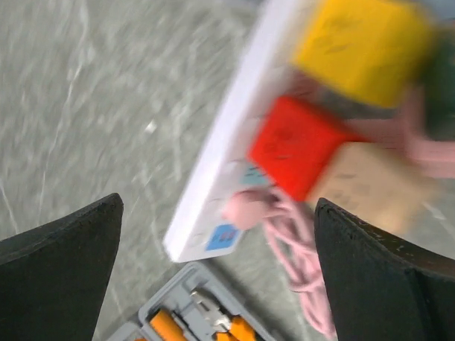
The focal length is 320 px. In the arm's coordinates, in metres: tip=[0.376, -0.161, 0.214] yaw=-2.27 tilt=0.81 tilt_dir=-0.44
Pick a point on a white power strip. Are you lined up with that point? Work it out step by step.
White power strip: pixel (202, 237)
Where the gripper would land if lowered vertically: (260, 172)
Gap right in the image ≈ -0.059 m
Gap up in the image ≈ -0.068 m
Image right, in the arm's axes = (cos(yaw), sin(yaw)) = (cos(-2.27), sin(-2.27)) = (-0.644, -0.765)
Image up, in the arm's axes = (-sin(yaw), cos(yaw)) = (0.765, -0.644)
Move = gap right · image right + gap up · image up = -0.059 · (-0.644, -0.765) + (-0.068) · (0.765, -0.644) = (-0.014, 0.089) m
New position = tip + move = (0.376, -0.161) + (-0.014, 0.089) = (0.362, -0.072) m
Length of the move = √((-0.014)² + 0.089²) = 0.090 m
Lined up (within 0.02 m)? 0.090 ≥ 0.02, so no
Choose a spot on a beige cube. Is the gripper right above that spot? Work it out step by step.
Beige cube: pixel (371, 181)
Where the gripper would land if lowered vertically: (260, 172)
Gap right in the image ≈ 0.077 m
Gap up in the image ≈ 0.001 m
Image right, in the arm's axes = (cos(yaw), sin(yaw)) = (cos(-2.27), sin(-2.27)) = (-0.644, -0.765)
Image up, in the arm's axes = (-sin(yaw), cos(yaw)) = (0.765, -0.644)
Move = gap right · image right + gap up · image up = 0.077 · (-0.644, -0.765) + 0.001 · (0.765, -0.644) = (-0.049, -0.060) m
New position = tip + move = (0.376, -0.161) + (-0.049, -0.060) = (0.327, -0.221) m
Length of the move = √((-0.049)² + (-0.060)²) = 0.077 m
Lined up (within 0.02 m)? 0.077 ≥ 0.02, so no
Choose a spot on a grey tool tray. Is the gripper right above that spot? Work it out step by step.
Grey tool tray: pixel (196, 277)
Where the gripper would land if lowered vertically: (260, 172)
Gap right in the image ≈ -0.093 m
Gap up in the image ≈ -0.144 m
Image right, in the arm's axes = (cos(yaw), sin(yaw)) = (cos(-2.27), sin(-2.27)) = (-0.644, -0.765)
Image up, in the arm's axes = (-sin(yaw), cos(yaw)) = (0.765, -0.644)
Move = gap right · image right + gap up · image up = -0.093 · (-0.644, -0.765) + (-0.144) · (0.765, -0.644) = (-0.050, 0.164) m
New position = tip + move = (0.376, -0.161) + (-0.050, 0.164) = (0.326, 0.003) m
Length of the move = √((-0.050)² + 0.164²) = 0.171 m
Lined up (within 0.02 m)? 0.171 ≥ 0.02, so no
